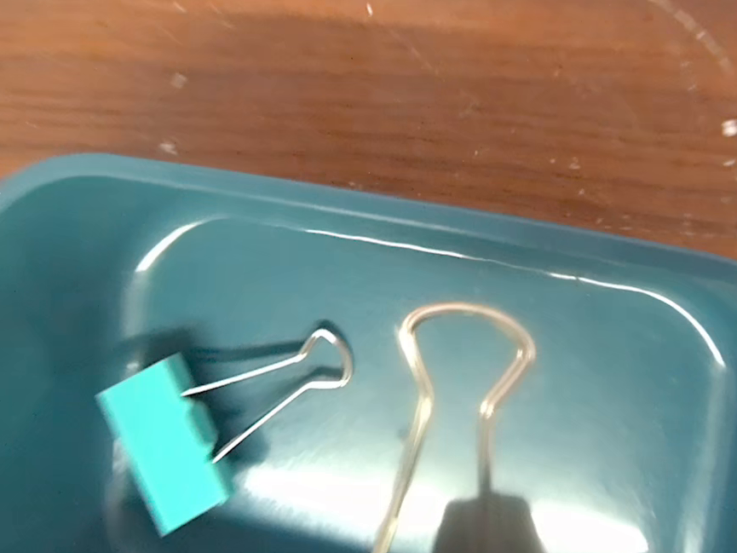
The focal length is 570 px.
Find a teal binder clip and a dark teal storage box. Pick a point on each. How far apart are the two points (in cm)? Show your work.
Teal binder clip: pixel (158, 423), depth ≈ 20.3 cm
Dark teal storage box: pixel (693, 454), depth ≈ 19.9 cm
Offset in the image plane ≈ 18.8 cm
Depth offset = 20.3 - 19.9 = 0.4 cm
Straight-line distance = √(offset in the image plane² + depth offset²) = √(18.8² + 0.4²) = 18.8 cm
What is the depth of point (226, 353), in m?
0.214
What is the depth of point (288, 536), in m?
0.212
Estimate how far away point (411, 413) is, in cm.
20.8
